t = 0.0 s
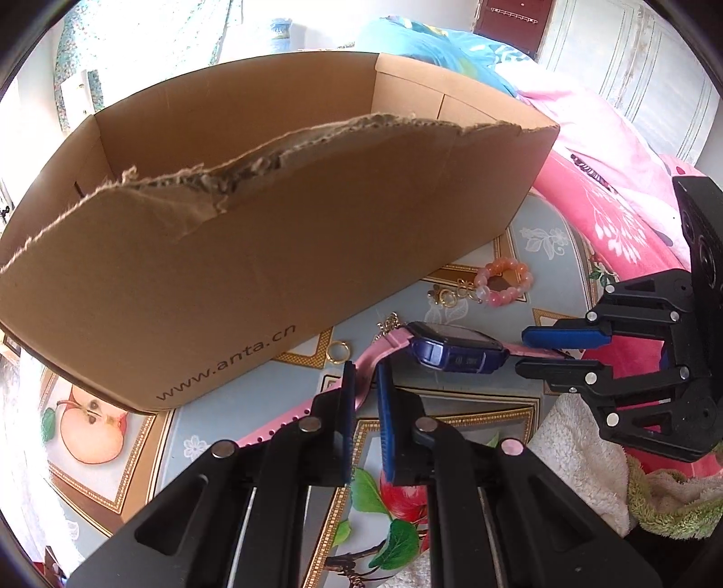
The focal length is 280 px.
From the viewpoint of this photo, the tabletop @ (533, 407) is 14 centimeters away.
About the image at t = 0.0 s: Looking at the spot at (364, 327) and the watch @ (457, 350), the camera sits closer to the watch @ (457, 350).
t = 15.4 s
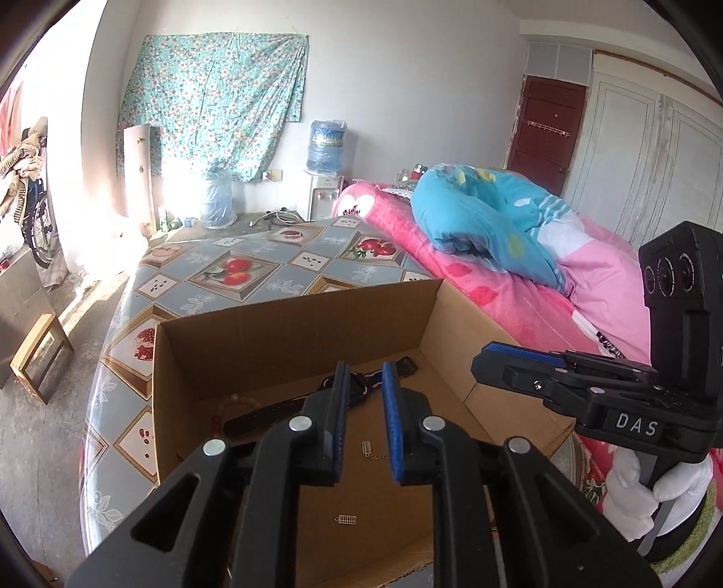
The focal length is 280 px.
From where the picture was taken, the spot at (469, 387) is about 29 centimeters away.
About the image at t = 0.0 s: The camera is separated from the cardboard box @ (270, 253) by 8 centimeters.
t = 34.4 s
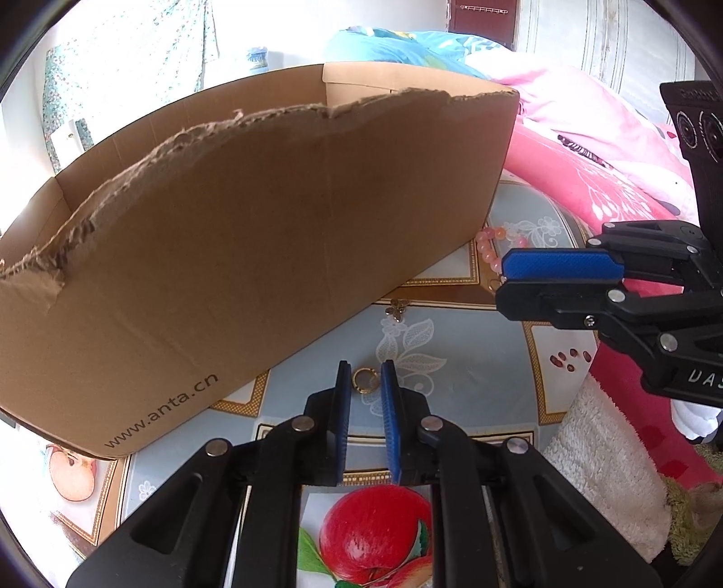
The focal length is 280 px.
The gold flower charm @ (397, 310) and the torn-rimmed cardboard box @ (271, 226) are 9 centimeters apart.
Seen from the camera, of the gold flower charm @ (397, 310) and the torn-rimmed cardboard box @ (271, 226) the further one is the gold flower charm.
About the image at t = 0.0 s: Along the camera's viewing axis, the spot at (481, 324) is 17 centimeters out.
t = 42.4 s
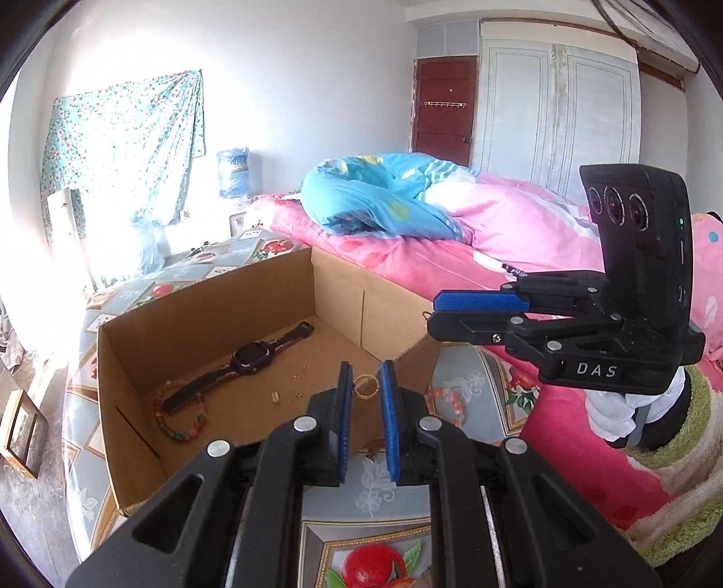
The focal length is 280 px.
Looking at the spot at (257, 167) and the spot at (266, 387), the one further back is the spot at (257, 167).
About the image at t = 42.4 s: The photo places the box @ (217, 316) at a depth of 31 centimeters.
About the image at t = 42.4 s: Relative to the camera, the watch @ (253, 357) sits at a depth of 32 centimeters.
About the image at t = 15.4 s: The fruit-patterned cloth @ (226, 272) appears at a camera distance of 45 centimeters.
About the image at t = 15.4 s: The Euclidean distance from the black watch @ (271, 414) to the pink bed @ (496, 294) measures 42 centimeters.
